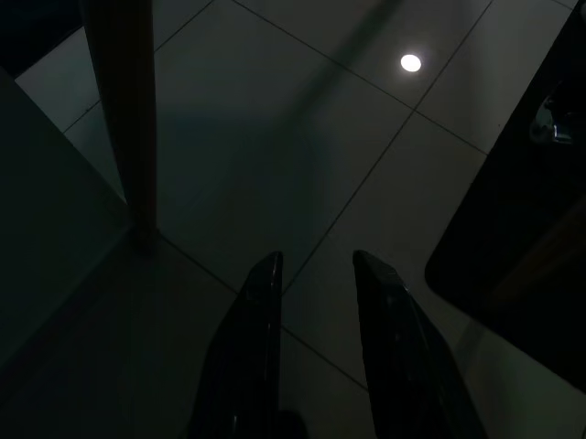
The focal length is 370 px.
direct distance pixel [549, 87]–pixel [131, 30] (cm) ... 97
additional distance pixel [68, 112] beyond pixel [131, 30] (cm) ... 52
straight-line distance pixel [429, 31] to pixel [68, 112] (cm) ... 89
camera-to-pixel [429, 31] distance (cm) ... 92
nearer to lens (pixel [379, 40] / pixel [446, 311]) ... pixel [446, 311]
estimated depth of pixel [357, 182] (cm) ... 80
